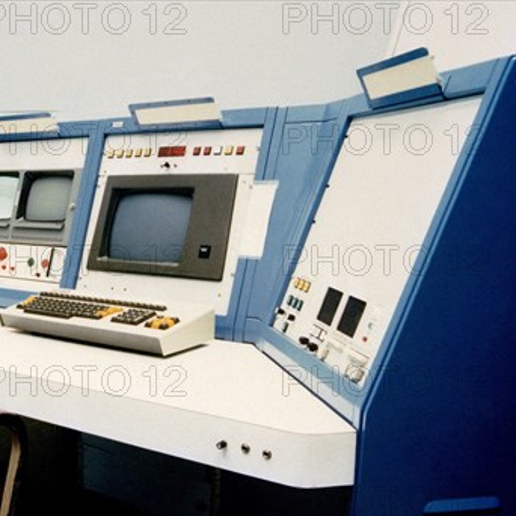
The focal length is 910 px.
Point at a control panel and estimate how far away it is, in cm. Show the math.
Location: (370, 234)
Edges: (316, 355), (427, 107)
Size in the image = √((427 − 316)² + (355 − 107)²) = 272 px
Actual size ≈ 55.9 cm
Depth = focal length × actual size / size in the image = 910 × 55.9 / 272 = 187.0 cm
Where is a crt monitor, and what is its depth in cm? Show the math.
Location: (165, 225)
Edges: (94, 237), (231, 215)
Size in the image = √((231 − 94)² + (237 − 215)²) = 139 px
Actual size ≈ 37.8 cm
Depth = focal length × actual size / size in the image = 910 × 37.8 / 139 = 247.5 cm
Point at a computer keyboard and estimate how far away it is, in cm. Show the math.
Location: (113, 322)
Edges: (0, 311), (213, 331)
Size in the image = √((213 − 0)² + (331 − 311)²) = 214 px
Actual size ≈ 51.9 cm
Depth = focal length × actual size / size in the image = 910 × 51.9 / 214 = 220.7 cm
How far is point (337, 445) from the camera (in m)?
1.671
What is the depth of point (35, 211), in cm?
277.0
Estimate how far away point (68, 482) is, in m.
3.060
